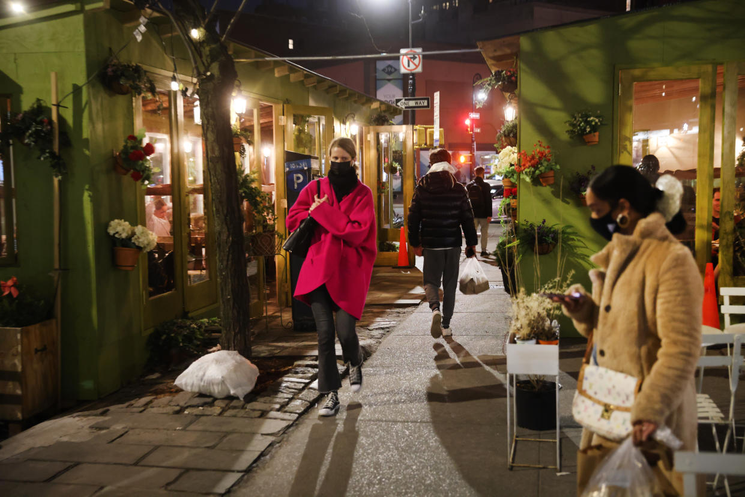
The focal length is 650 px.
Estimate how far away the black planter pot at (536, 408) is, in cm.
454.7
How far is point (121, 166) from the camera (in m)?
5.930
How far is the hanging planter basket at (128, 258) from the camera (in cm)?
590.2
